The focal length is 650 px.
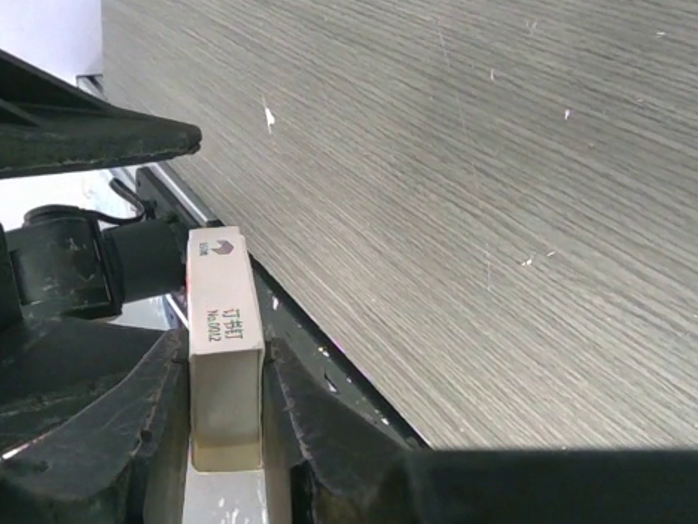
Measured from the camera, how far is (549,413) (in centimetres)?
26.4

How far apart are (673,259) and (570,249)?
35mm

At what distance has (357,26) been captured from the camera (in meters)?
0.30

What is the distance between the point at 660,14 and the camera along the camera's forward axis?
0.20 meters

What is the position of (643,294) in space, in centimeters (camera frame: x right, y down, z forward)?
(9.2, 1.0, 22.4)

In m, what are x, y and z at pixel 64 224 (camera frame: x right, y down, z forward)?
(-0.203, -0.027, 0.433)

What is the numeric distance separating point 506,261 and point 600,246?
0.132 feet

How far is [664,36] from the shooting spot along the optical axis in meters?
0.20

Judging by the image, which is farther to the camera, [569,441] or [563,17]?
[569,441]

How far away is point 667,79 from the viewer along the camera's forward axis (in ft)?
0.67

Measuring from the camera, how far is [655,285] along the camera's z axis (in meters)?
0.22

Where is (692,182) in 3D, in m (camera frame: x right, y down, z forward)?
(0.097, -0.023, 0.205)

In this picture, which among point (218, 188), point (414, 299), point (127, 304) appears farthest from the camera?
point (127, 304)

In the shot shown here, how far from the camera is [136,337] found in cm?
19.2

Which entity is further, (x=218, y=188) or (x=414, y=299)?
(x=218, y=188)

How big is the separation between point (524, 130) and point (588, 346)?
0.08 meters

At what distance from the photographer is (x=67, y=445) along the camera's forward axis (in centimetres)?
7.5

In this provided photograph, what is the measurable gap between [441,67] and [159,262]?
0.29 m

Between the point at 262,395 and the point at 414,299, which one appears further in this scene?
the point at 414,299

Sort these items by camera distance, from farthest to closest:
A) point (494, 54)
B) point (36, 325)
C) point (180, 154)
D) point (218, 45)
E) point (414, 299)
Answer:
point (218, 45)
point (414, 299)
point (494, 54)
point (36, 325)
point (180, 154)

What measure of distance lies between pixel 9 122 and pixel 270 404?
0.11m

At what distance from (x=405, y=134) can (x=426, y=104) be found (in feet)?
0.06

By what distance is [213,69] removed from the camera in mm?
429
